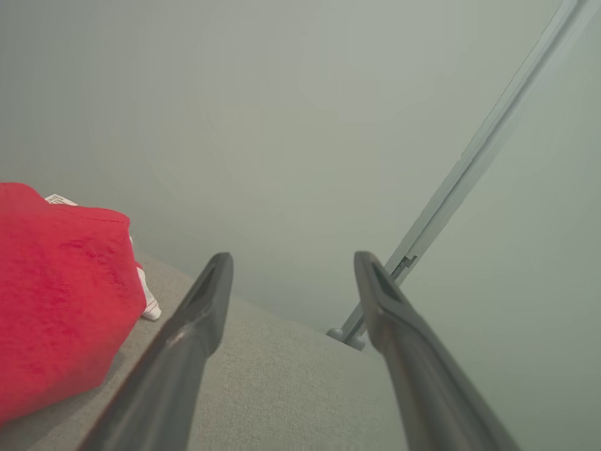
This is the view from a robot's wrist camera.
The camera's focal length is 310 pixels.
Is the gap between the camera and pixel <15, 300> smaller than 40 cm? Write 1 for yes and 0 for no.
1
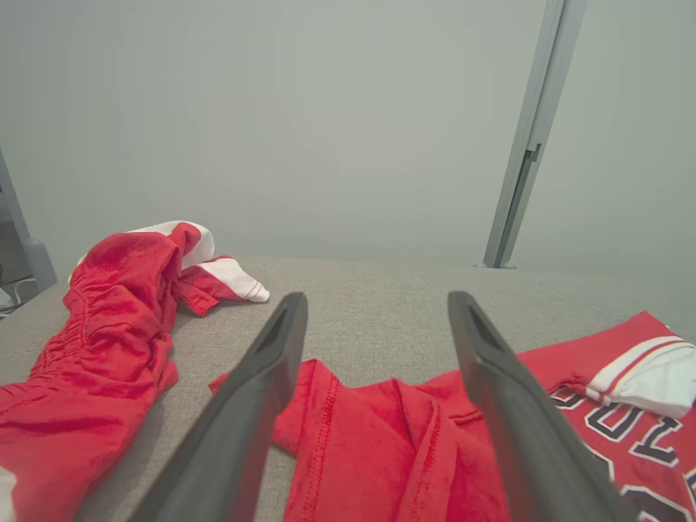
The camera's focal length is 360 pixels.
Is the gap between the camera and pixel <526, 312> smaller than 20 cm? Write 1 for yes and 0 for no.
0
